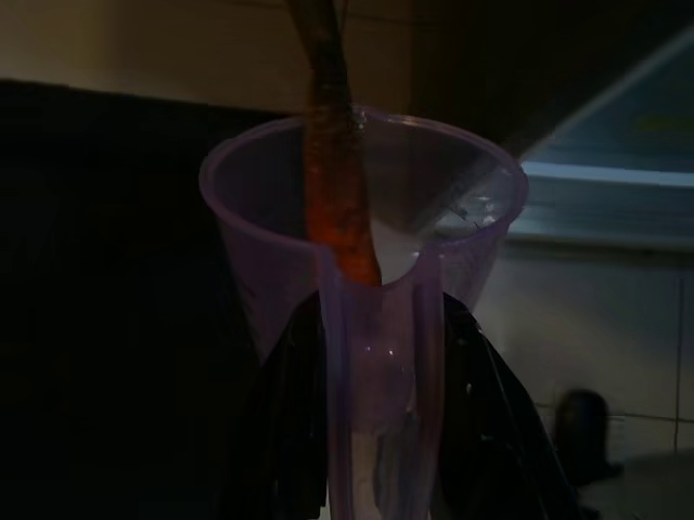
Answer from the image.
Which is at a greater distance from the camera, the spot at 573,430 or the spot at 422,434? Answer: the spot at 573,430
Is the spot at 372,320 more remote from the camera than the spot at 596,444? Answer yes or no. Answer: no
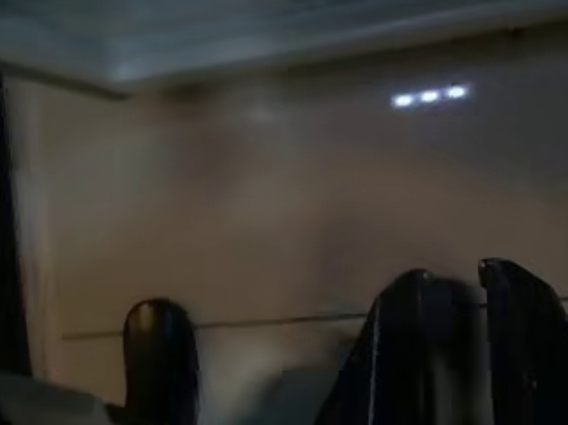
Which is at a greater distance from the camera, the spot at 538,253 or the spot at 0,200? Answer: the spot at 0,200
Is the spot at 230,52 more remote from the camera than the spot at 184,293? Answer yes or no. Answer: no
